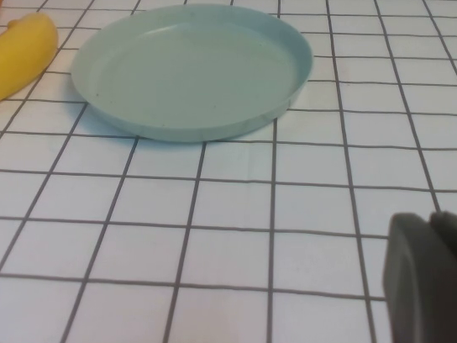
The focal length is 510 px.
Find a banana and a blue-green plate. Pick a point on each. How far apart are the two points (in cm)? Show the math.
Banana: at (5, 63), depth ≈ 38.3 cm
Blue-green plate: at (191, 71), depth ≈ 42.6 cm
Offset across the image ≈ 13.4 cm
Depth offset = 42.6 - 38.3 = 4.3 cm
Straight-line distance = sqrt(offset across the image^2 + depth offset^2) = sqrt(13.4^2 + 4.3^2) = 14.1 cm
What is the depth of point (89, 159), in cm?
35.0
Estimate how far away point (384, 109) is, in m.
0.390
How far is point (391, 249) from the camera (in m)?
0.116
